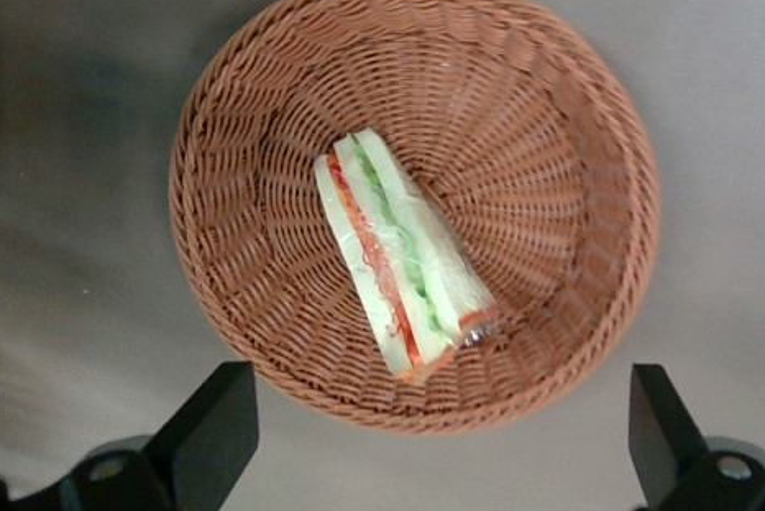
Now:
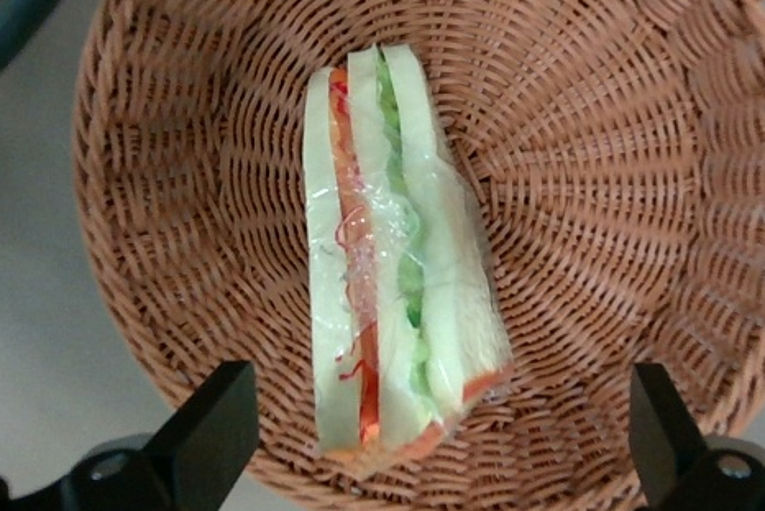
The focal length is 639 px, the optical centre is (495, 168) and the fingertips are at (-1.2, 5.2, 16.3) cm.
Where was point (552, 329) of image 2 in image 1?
[515, 276]
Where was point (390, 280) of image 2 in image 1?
[402, 276]
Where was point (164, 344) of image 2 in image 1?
[247, 334]
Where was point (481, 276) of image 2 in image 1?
[456, 257]
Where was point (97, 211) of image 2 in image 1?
[195, 252]
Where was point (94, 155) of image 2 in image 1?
[189, 217]
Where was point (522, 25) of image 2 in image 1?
[440, 94]
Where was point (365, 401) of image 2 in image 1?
[408, 345]
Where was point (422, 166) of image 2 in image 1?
[401, 203]
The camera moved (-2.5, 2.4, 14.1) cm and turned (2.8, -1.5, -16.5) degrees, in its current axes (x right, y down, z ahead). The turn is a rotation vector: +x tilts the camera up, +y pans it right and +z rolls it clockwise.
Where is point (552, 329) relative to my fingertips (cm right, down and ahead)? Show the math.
Match in image 1: (515, 276)
Lens distortion: small
With the camera's turn undone = (515, 276) rotated by (-2.8, 1.5, 16.5) degrees = (495, 312)
Parallax in x = 495 − 552 = -57 px
Pixels from centre = 495 − 495 = 0 px
Depth = (focal length × move right − pixels from centre × move ahead) / parallax = (639 × (-2.5) − 0 × 14.1) / (-57) = (-1597.5 − 0) / (-57) = -1597.5 / (-57) = 28.0 cm
Right of the camera = (x − centre x) × depth / focal length = (552 − 495) × 28.0 / 639 = 2.5 cm
Down from the camera = (y − centre y) × depth / focal length = (329 − 168) × 28.0 / 639 = 7.1 cm
From the fingertips = (right, down, depth) − fingertips = (2.5, 7.1, 28.0) − (-1.2, 5.2, 16.3) = (3.7, 1.9, 11.7) cm
Between the fingers? no
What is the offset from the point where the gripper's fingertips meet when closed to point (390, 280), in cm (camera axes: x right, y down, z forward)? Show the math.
Match in image 1: (402, 276)
Lens distortion: small
With the camera's turn undone = (402, 276) rotated by (-2.8, 1.5, 16.5) degrees = (387, 279)
Parallax in x = 387 − 390 = -3 px, too small to triangulate
Depth by eye ≈ 19.6 cm
Right of the camera = (x − centre x) × depth / focal length = (390 − 495) × 19.6 / 639 = -3.2 cm
Down from the camera = (y − centre y) × depth / focal length = (280 − 168) × 19.6 / 639 = 3.4 cm
From the fingertips = (right, down, depth) − fingertips = (-3.2, 3.4, 19.6) − (-1.2, 5.2, 16.3) = (-2.0, -1.8, 3.3) cm
Between the fingers? no
